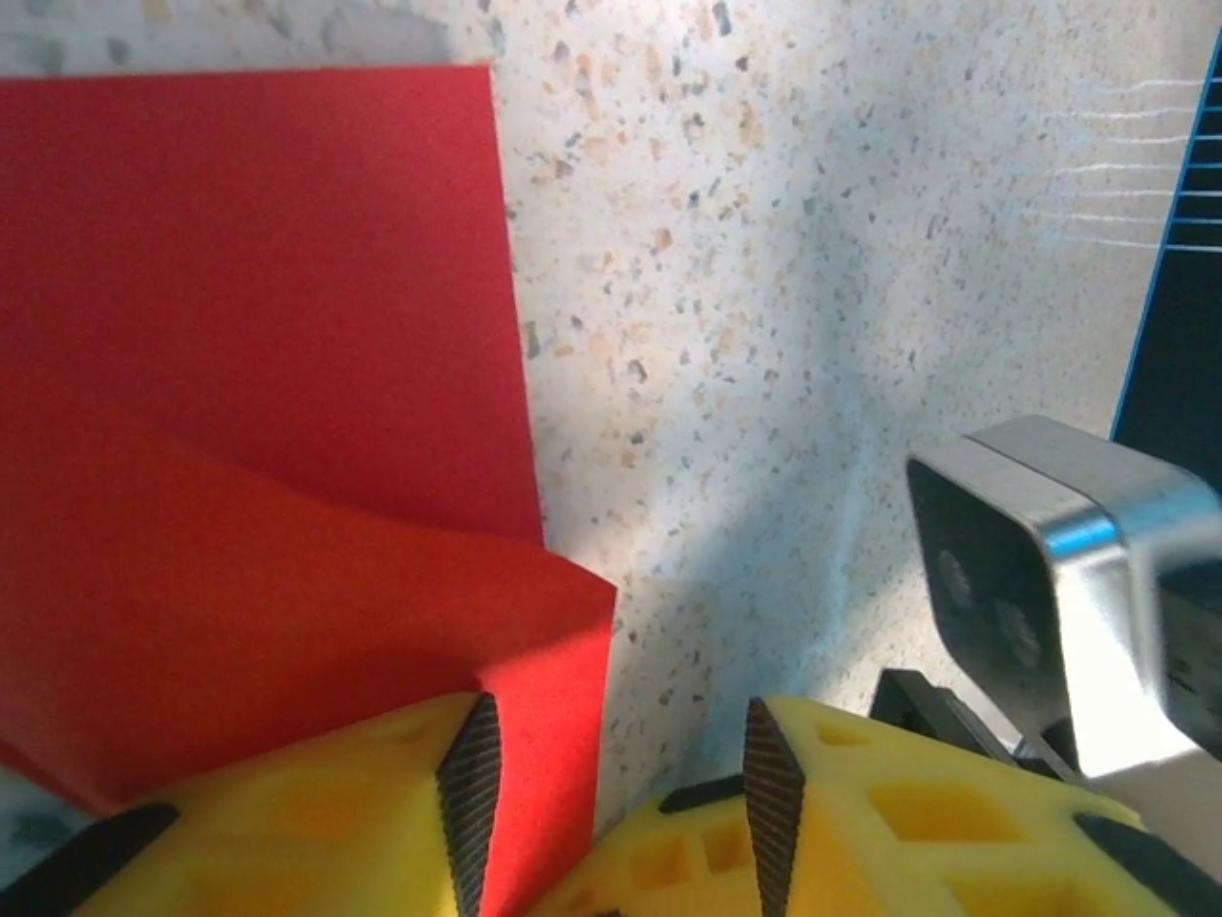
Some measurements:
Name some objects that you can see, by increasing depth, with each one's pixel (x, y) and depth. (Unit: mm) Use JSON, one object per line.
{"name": "red paper sheet", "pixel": [170, 612], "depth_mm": 63}
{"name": "red paper sheet", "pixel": [302, 279], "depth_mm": 67}

